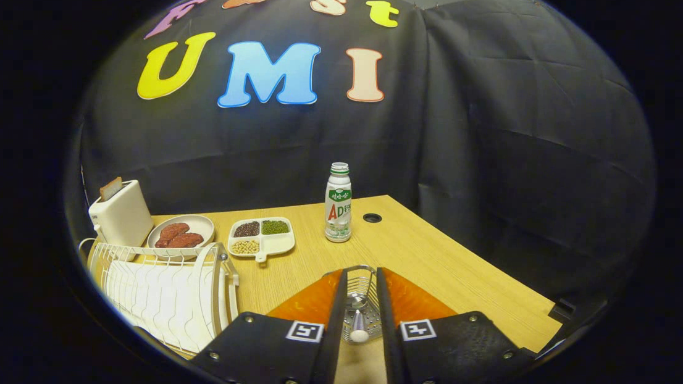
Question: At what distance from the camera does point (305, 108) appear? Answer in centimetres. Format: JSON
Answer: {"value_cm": 68.6}

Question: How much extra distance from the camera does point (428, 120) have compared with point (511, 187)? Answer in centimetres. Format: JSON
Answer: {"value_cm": 28.0}

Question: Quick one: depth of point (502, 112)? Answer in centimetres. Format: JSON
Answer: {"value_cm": 51.9}

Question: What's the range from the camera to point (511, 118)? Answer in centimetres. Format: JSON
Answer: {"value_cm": 49.1}

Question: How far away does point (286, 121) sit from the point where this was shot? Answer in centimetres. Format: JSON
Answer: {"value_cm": 67.7}

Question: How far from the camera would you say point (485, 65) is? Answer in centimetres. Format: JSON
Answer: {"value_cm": 51.3}

